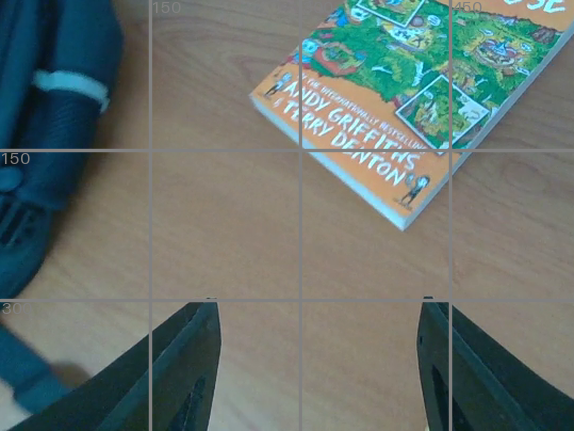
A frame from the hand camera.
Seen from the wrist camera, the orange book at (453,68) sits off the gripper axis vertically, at 2.0 cm up.
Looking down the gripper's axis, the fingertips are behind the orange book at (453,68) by 18.6 cm.
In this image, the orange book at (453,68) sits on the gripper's right.
